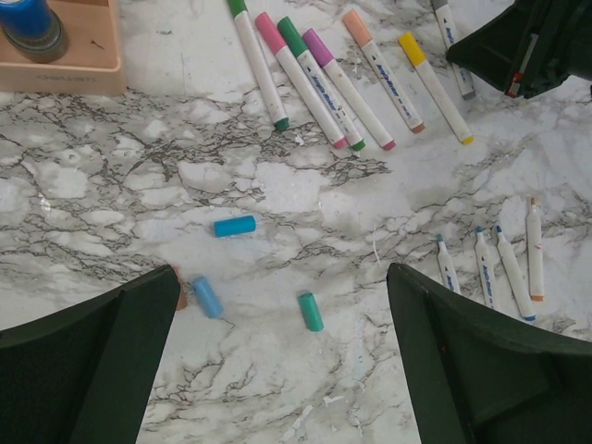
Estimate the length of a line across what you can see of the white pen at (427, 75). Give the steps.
Real span ≈ 12.1 cm
Endpoints: (403, 34), (468, 143)
Span in pixels = √((468 − 403)² + (143 − 34)²) = 127 px
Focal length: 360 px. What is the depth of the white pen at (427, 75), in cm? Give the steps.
Distance = focal length × real span ÷ span in pixels = 360 × 12.1 ÷ 127 = 34.3 cm
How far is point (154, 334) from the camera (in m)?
0.124
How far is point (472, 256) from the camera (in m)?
0.369
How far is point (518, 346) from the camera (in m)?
0.065
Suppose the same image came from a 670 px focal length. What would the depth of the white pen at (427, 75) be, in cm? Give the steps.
Distance = focal length × real span ÷ span in pixels = 670 × 12.1 ÷ 127 = 63.8 cm
